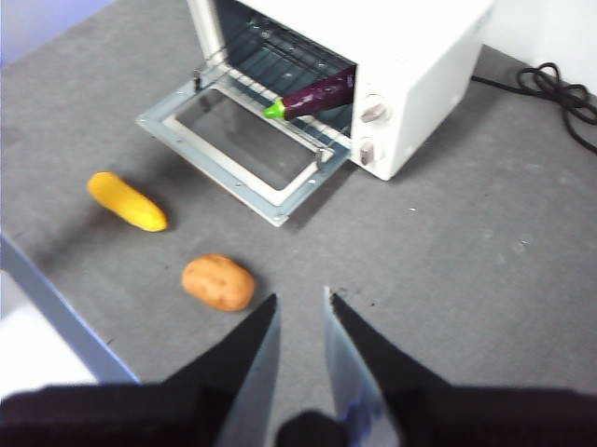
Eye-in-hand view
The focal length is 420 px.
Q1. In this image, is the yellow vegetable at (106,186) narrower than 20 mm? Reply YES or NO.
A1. NO

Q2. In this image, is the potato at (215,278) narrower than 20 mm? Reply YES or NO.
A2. NO

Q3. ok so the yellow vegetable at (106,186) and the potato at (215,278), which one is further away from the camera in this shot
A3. yellow vegetable

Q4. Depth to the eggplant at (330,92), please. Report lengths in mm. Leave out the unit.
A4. 559

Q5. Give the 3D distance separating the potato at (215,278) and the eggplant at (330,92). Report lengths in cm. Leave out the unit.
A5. 28.5

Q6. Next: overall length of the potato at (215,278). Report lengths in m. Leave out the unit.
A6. 0.089

